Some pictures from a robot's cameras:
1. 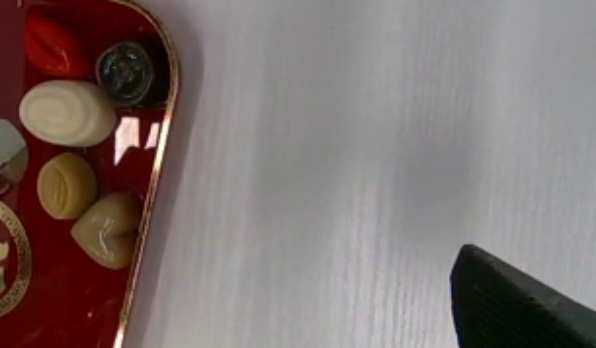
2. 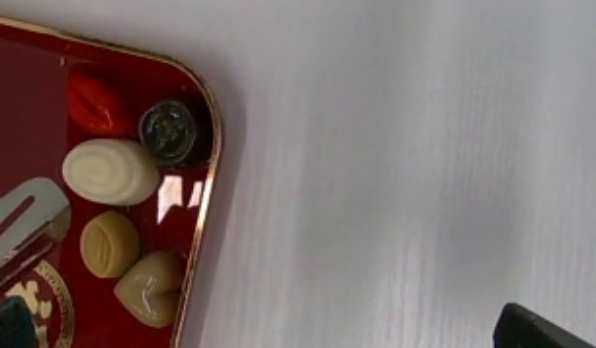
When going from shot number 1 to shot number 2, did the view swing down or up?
Up.

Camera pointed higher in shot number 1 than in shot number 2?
No.

